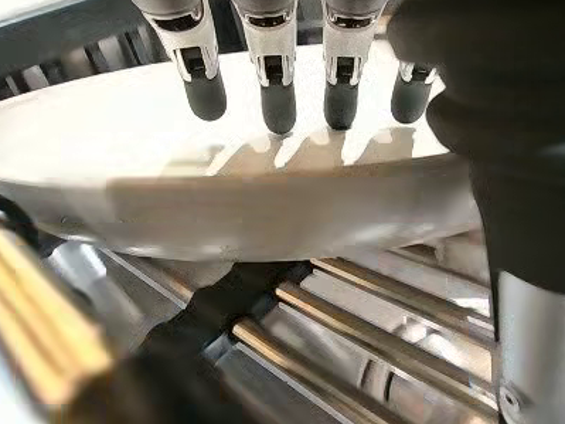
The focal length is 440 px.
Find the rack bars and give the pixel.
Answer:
(400,350)

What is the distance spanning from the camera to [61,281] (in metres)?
0.101

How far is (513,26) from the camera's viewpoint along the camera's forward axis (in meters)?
0.049

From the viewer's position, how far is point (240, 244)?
0.099 meters

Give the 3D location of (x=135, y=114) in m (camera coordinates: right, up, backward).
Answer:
(-0.080, 0.053, -0.247)

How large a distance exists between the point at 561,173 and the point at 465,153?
0.013m

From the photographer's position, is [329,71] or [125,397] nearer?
[125,397]

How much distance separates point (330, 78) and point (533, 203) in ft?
0.391

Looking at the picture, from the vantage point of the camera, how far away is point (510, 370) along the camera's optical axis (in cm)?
7.6

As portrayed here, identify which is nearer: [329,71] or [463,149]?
[463,149]

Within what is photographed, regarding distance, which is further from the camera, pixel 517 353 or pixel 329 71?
pixel 329 71

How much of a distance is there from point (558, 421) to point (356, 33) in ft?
0.363

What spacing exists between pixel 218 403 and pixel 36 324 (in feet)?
0.128

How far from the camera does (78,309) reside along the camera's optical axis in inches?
3.71

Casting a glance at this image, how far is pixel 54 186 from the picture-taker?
4.00 inches

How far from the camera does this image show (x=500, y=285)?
2.77 inches

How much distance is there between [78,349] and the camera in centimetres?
8.5

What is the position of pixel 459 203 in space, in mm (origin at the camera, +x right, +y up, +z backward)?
(39, 2, -96)
